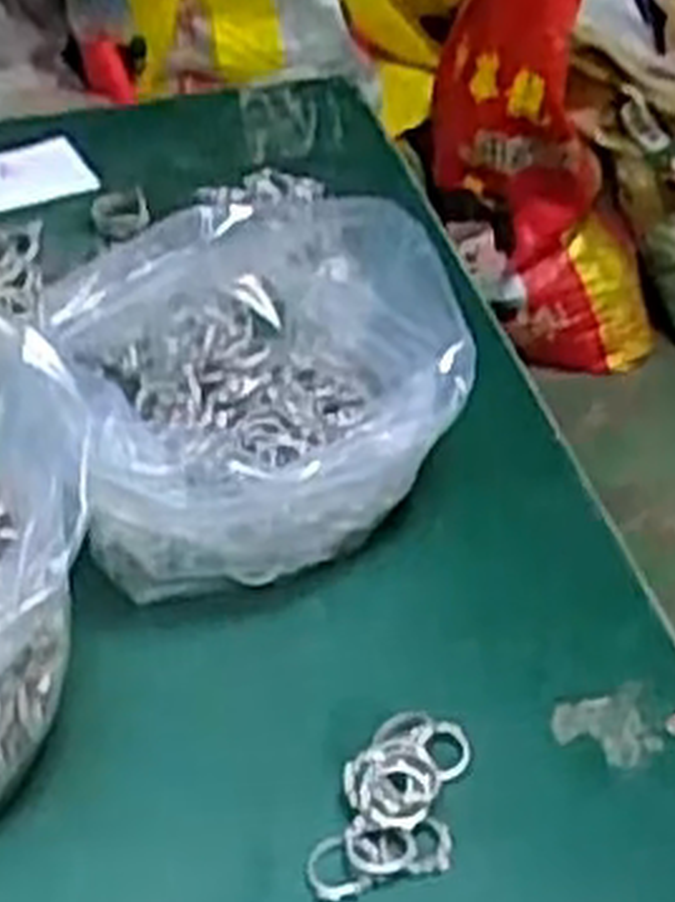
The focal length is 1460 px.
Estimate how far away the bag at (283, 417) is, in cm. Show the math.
Edge pixels: (88, 426), (474, 341)
True size ≈ 14.2 cm
Size in the image = √((474 - 88)² + (426 - 341)²) = 395 px
Distance from the camera = focal length × true size / size in the image = 1460 × 14.2 / 395 = 52.5 cm
